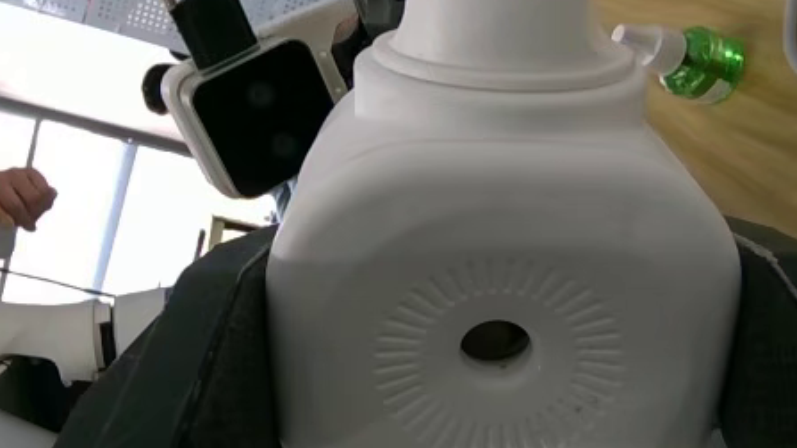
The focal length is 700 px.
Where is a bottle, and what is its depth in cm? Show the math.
Pixel: (698, 63)
Endpoints: (665, 87), (687, 28)
Apparent size = √((687 − 665)² + (87 − 28)²) = 63 px
Real size ≈ 3.7 cm
Depth = focal length × real size ÷ apparent size = 700 × 3.7 ÷ 63 = 41.1 cm
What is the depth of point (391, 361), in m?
0.084
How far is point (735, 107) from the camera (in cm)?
41.7
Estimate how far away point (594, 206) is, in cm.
7.6
